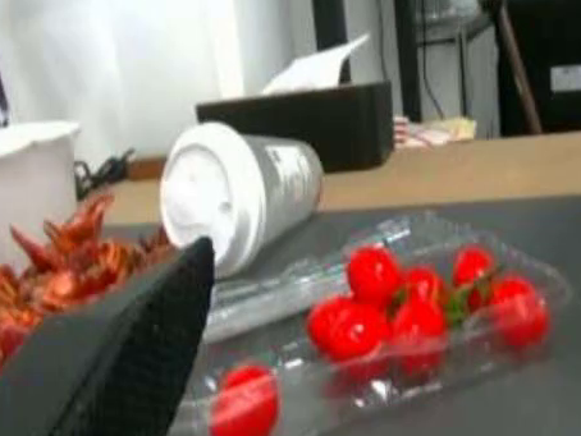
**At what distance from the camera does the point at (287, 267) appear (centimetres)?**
Approx. 50.5 centimetres

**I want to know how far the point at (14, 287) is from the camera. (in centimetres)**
Approx. 47.5 centimetres

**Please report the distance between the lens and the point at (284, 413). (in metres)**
Approx. 0.292 metres

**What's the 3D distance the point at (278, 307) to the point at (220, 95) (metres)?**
Approx. 0.534 metres

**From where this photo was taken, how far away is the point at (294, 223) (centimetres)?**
Approx. 57.7 centimetres

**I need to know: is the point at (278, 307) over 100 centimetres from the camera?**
No

